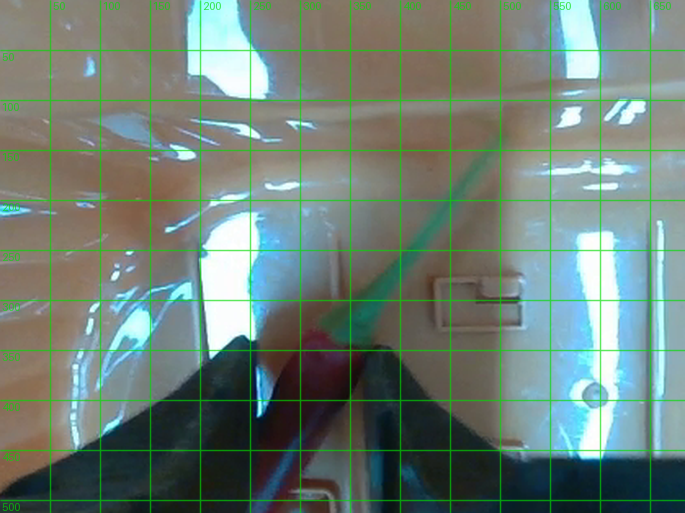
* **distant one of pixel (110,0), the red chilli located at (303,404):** pixel (110,0)
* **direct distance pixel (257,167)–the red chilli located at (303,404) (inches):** 2.0
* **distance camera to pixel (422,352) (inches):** 5.7
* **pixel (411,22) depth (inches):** 5.7
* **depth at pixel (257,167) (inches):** 6.1
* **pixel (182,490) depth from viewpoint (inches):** 3.0
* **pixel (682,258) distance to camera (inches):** 5.3
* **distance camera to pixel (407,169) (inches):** 5.8
